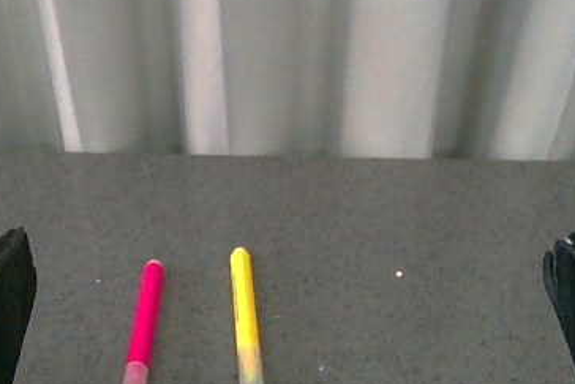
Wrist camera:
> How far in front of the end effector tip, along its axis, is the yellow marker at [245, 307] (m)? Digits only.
0.247
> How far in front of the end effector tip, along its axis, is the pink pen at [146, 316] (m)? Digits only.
0.238
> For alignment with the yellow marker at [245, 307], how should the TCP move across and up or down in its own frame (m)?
right: 0.003, down: 0.282
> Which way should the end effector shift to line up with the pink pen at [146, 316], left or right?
left
